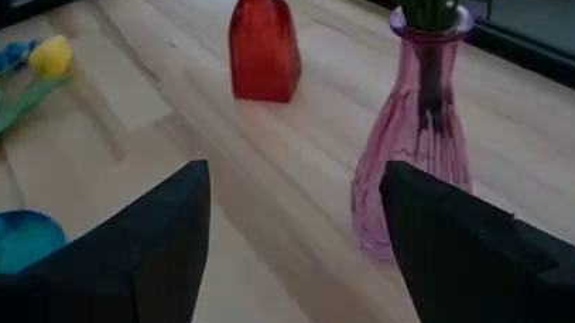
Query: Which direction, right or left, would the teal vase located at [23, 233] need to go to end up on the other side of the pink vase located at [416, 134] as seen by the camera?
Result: right
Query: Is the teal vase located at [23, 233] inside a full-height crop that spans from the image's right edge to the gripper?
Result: no
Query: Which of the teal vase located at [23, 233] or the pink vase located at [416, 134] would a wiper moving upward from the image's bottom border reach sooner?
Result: the teal vase
